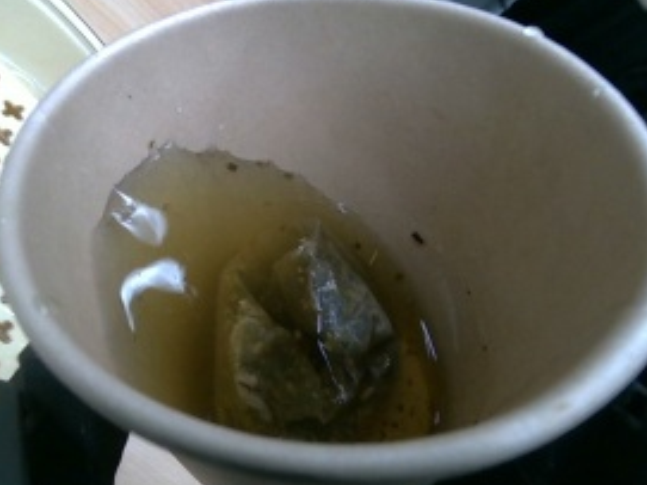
The z-distance from the camera to point (153, 139) is 9 cm.
The z-distance from the camera to point (547, 292) is 9 cm.
The z-distance from the camera to point (270, 163) is 11 cm.
The z-distance from the camera to point (194, 127) is 10 cm.
The z-distance from the camera to point (473, 266) is 10 cm.
The z-distance from the camera to point (72, 419) is 7 cm.
The estimated distance from point (72, 419) to point (153, 139) is 5 cm.
Point (571, 268) sits 8 cm from the camera.
